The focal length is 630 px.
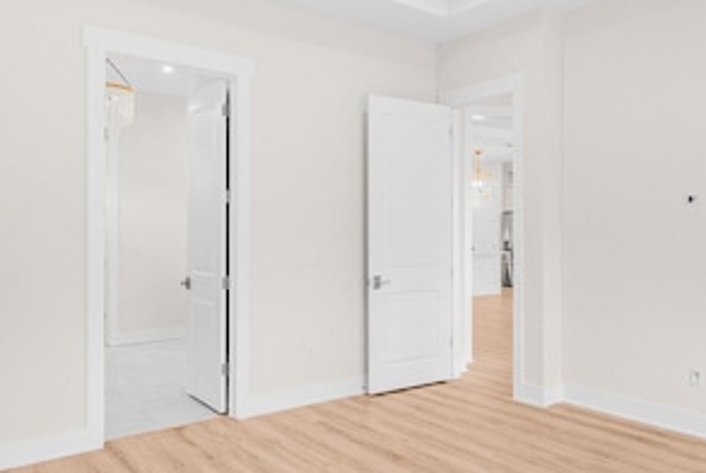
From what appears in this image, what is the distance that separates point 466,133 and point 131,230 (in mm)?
4599

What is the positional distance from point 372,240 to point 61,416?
91.1 inches

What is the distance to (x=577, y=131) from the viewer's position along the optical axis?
452 centimetres

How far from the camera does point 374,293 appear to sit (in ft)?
16.9

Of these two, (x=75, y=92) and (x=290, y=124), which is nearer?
(x=75, y=92)

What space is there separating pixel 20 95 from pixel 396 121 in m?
2.51

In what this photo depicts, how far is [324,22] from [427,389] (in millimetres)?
3079

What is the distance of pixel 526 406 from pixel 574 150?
6.48ft

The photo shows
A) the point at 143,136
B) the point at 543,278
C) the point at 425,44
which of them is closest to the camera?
the point at 543,278

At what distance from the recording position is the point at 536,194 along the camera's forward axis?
4626mm

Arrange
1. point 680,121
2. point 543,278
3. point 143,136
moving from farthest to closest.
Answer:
point 143,136
point 543,278
point 680,121

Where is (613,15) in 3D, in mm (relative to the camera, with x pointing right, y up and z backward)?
(1883, 1594, -4214)

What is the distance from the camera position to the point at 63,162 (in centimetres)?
416

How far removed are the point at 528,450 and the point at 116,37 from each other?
359cm

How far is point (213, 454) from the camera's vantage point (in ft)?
13.2

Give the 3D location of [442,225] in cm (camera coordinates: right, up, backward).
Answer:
(82, 10, -545)

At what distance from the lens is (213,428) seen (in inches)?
180

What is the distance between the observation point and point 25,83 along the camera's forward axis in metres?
4.07

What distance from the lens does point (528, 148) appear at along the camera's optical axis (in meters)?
4.64

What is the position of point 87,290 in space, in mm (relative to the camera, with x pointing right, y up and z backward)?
(-1509, -319, -4232)

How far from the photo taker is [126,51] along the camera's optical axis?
4.34m

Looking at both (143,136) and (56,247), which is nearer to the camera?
(56,247)

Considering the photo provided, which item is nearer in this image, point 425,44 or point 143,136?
point 425,44
